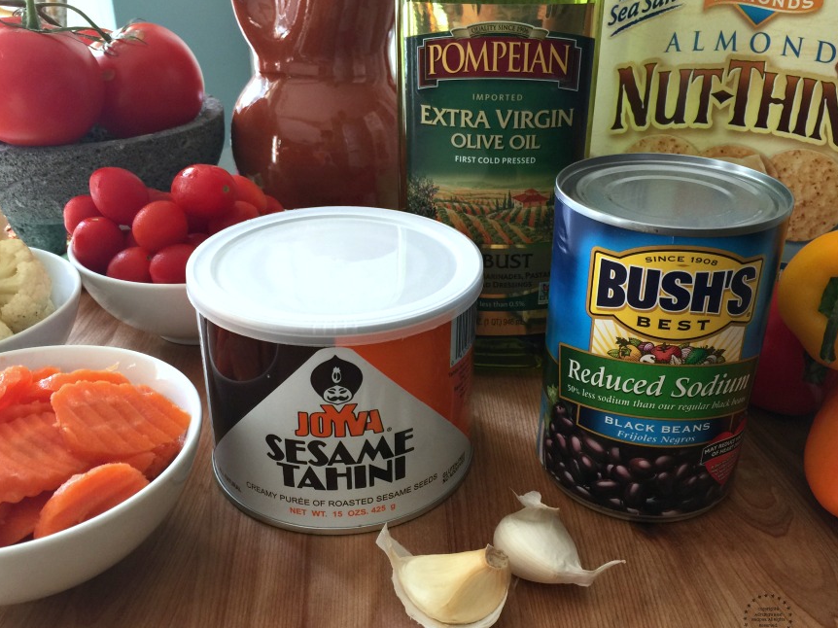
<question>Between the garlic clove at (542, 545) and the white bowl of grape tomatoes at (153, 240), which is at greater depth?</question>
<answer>Between the garlic clove at (542, 545) and the white bowl of grape tomatoes at (153, 240), the greater distance from the camera belongs to the white bowl of grape tomatoes.</answer>
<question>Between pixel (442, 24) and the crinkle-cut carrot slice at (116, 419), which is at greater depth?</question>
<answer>Between pixel (442, 24) and the crinkle-cut carrot slice at (116, 419), the greater distance from the camera belongs to pixel (442, 24).</answer>
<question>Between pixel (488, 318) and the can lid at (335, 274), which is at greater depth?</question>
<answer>Between pixel (488, 318) and the can lid at (335, 274), the greater distance from the camera belongs to pixel (488, 318).</answer>
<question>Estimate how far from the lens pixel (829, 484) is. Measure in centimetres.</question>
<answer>In this image, the depth of pixel (829, 484) is roughly 42.1cm.</answer>
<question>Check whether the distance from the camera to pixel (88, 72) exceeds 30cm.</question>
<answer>yes</answer>
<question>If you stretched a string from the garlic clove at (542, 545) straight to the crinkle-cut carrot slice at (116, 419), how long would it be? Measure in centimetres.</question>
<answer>The direct distance between the garlic clove at (542, 545) and the crinkle-cut carrot slice at (116, 419) works out to 13.9cm.</answer>
